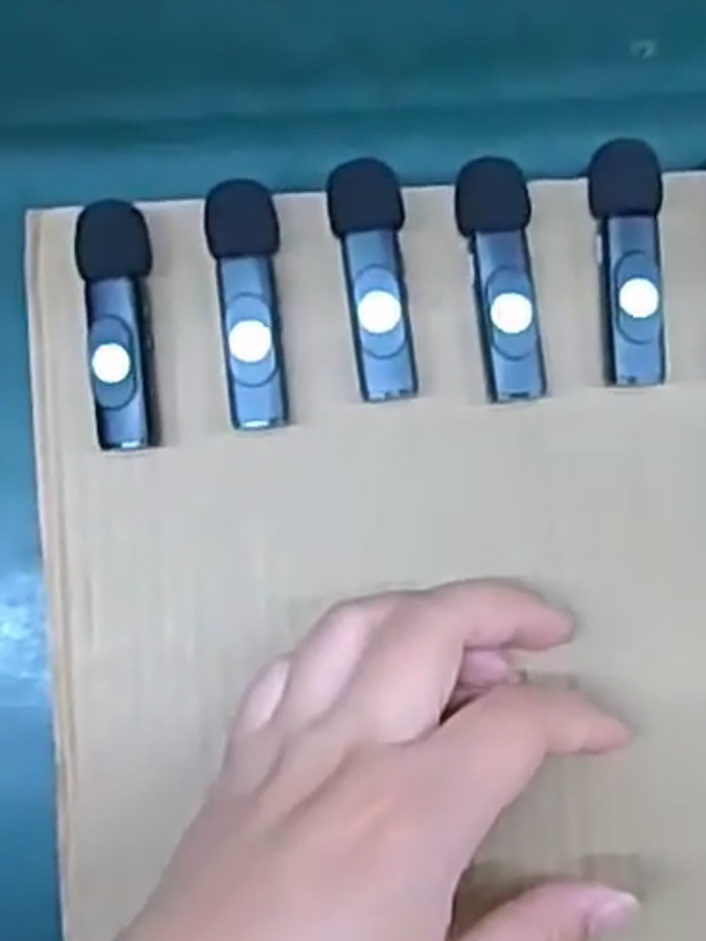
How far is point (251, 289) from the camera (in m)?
0.319
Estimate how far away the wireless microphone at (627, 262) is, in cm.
32.9
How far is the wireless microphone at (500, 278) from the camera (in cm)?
32.8
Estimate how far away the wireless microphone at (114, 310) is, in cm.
32.7
